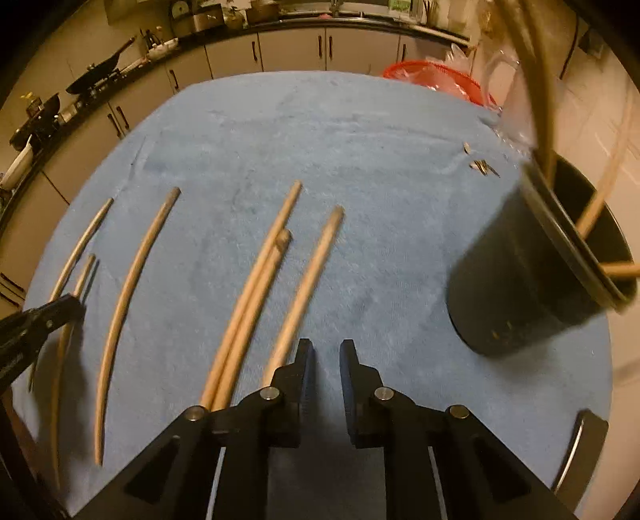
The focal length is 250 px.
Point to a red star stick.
Not found.
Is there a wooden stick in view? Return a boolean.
True
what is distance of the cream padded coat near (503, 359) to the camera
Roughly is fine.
No cream padded coat in view.
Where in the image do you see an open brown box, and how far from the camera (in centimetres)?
Not in the image.
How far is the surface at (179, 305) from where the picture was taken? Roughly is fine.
Around 13 centimeters.
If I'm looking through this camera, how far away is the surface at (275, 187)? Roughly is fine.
Around 17 centimeters.
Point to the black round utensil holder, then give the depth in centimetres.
(516, 272), 7 centimeters
